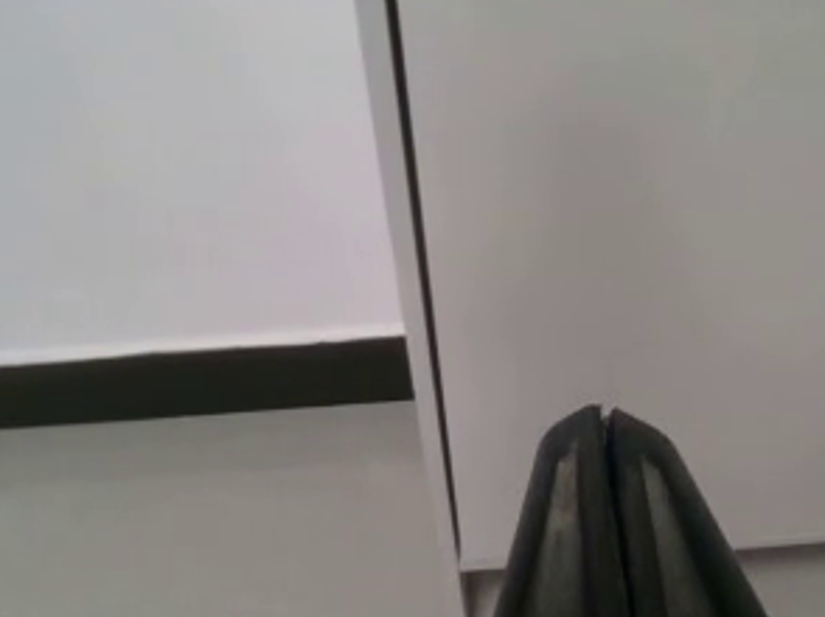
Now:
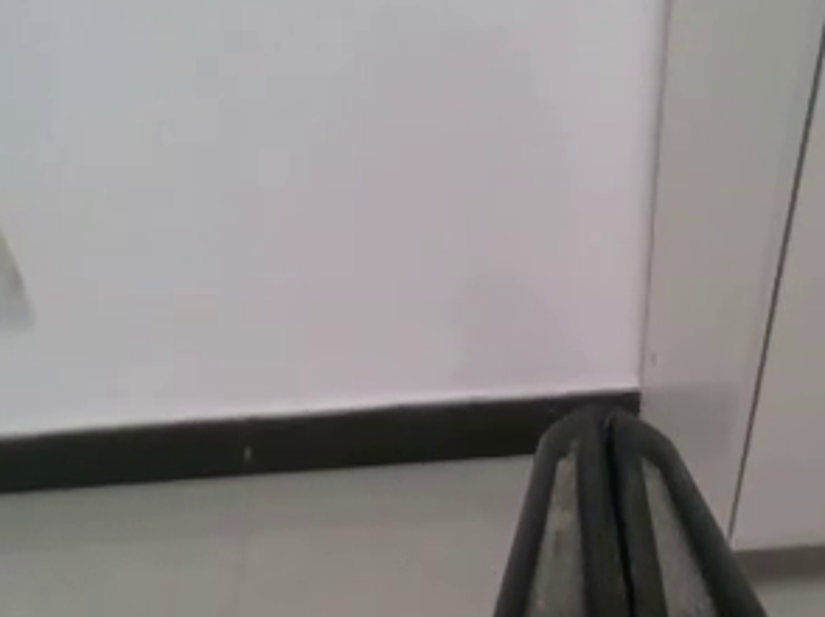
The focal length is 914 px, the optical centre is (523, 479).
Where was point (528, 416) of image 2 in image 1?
[304, 366]
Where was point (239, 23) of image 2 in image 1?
out of view
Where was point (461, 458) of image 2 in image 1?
[235, 411]
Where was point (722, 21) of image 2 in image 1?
out of view
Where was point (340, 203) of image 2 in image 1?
[10, 122]
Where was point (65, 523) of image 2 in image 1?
out of view
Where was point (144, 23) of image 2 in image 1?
out of view
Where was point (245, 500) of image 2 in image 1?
out of view
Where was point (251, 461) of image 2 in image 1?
out of view
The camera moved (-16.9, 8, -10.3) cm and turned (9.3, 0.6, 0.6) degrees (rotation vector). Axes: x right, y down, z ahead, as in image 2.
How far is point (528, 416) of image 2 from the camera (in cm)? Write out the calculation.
Match in image 1: (304, 366)
Lens distortion: small
With the camera's turn undone = (304, 366) rotated by (-9.3, -0.6, -0.6) degrees = (295, 517)
Disparity in x = 295 − 528 = -233 px
Pixels from centre = 295 − 523 = -228 px
Depth = (focal length × move right − pixels from centre × move ahead) / disparity = (914 × (-16.9) − (-228) × (-10.3)) / (-233) = (-15446.6 − 2348.4) / (-233) = -17795 / (-233) = 76.4 cm
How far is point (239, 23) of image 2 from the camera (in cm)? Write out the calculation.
Match in image 1: out of view, so can't triangulate
Depth by eye ≈ 56.1 cm
